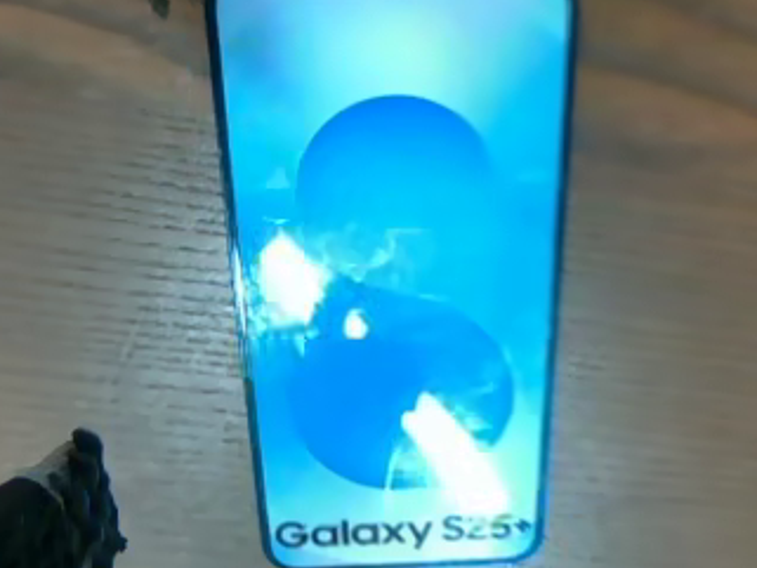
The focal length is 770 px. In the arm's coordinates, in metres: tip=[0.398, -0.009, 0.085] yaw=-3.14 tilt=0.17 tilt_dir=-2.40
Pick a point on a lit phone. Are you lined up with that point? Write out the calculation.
Lit phone: at (392, 260)
Going straight down, the gripper lands at: (413, 263)
Gap right in the picture: about -0.005 m
Gap up in the picture: about 0.001 m
Picture right, in the arm's axes = (cos(yaw), sin(yaw)) = (cos(-3.14), sin(-3.14)) = (-1.000, -0.002)
Picture up, in the arm's axes = (-sin(yaw), cos(yaw)) = (0.002, -1.000)
Move = gap right * picture right + gap up * picture up = -0.005 * (-1.000, -0.002) + 0.001 * (0.002, -1.000) = (0.005, -0.001) m
Goal = tip + move = (0.398, -0.009) + (0.005, -0.001) = (0.403, -0.010) m
Length of the move = sqrt(0.005^2 + (-0.001)^2) = 0.005 m
Lined up (within 0.02 m)? 0.005 < 0.02, so yes
